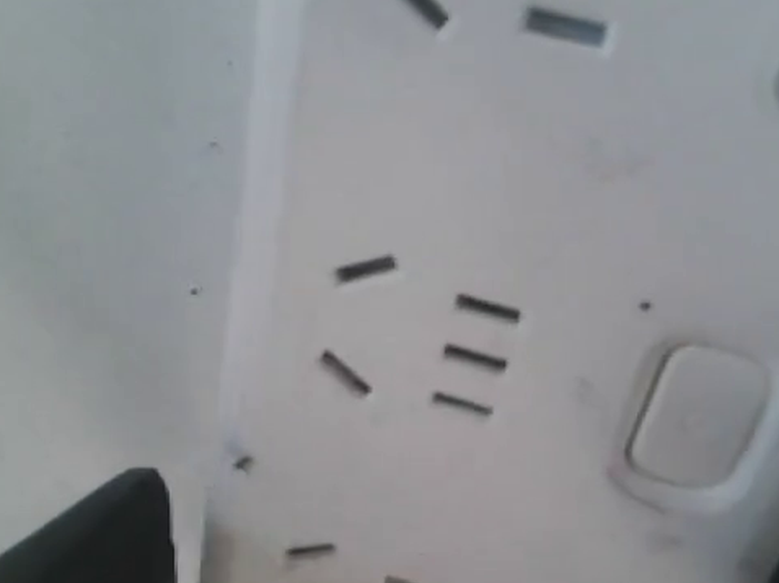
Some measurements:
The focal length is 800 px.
### Is the switches less than 10 centimetres away from the gripper tips or not? (yes/no)
Yes

